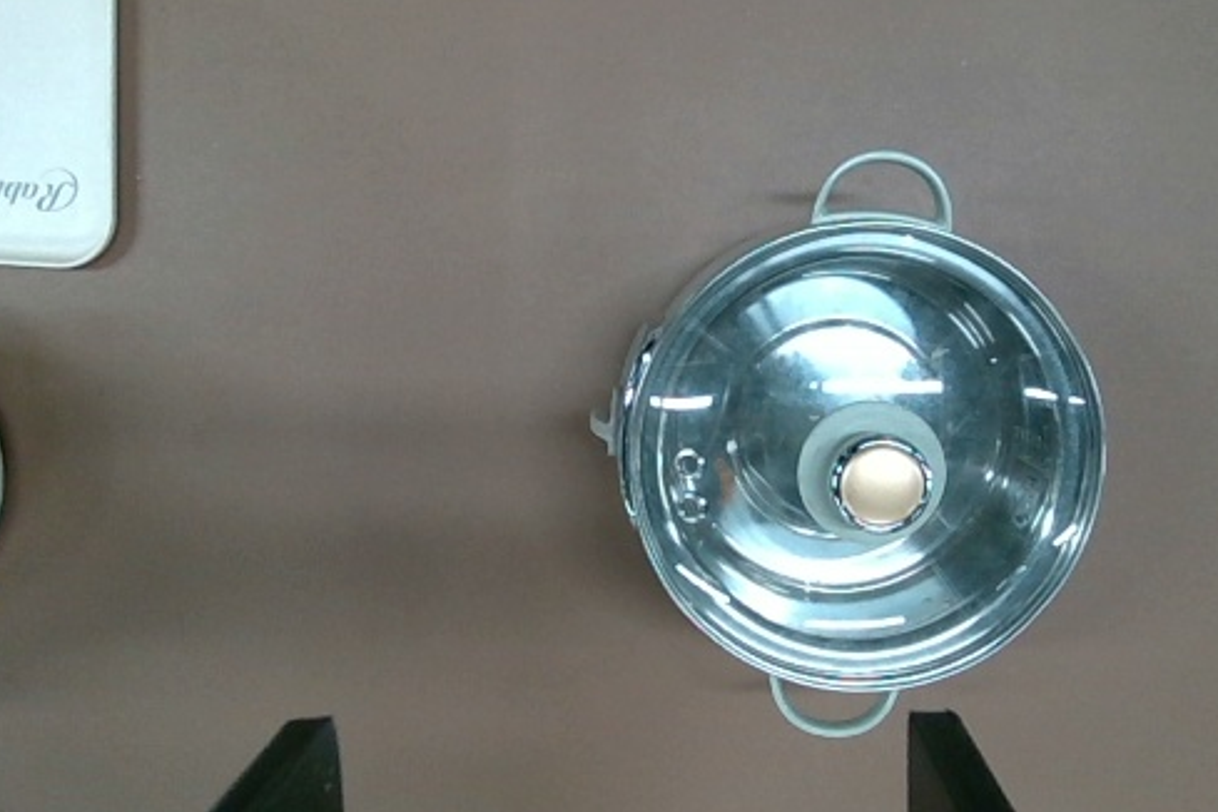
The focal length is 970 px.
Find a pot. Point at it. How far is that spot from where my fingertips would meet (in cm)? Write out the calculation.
Where the fingertips would meet: at (625, 731), depth ≈ 16.4 cm
Pot: at (850, 432), depth ≈ 44.6 cm
Ahead = object depth - fingertip depth = 44.6 - 16.4 = 28.2 cm
Right of the fingertips ≈ 8.6 cm
Down from the fingertips ≈ -3.6 cm
Total distance = sqrt(ahead^2 + right^2 + down^2) = sqrt(28.2^2 + 8.6^2 + (-3.6)^2) = 29.7 cm
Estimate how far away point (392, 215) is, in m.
0.609
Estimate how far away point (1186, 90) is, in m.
0.593
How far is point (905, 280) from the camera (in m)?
0.536
